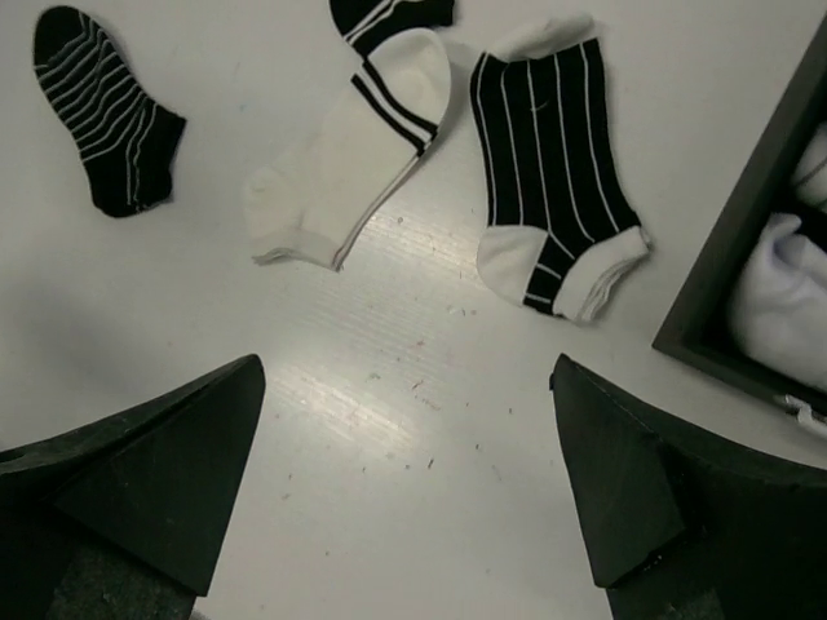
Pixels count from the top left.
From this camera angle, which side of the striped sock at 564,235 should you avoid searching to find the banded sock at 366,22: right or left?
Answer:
right
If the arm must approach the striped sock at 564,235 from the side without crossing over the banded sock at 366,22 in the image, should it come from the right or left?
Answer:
right
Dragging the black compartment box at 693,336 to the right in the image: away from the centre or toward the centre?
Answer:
away from the centre
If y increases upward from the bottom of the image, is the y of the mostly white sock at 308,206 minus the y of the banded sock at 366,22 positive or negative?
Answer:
negative
